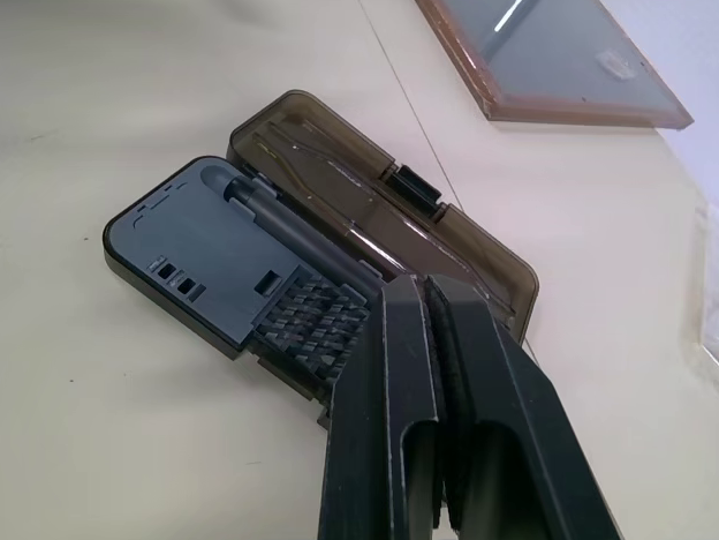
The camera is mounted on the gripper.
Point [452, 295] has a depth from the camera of 7.9 cm.
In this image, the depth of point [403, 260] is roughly 26.3 cm.
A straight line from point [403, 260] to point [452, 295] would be 18.5 cm long.
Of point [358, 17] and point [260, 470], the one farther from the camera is point [358, 17].
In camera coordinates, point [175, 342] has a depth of 19.7 cm.
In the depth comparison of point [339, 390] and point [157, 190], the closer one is point [339, 390].
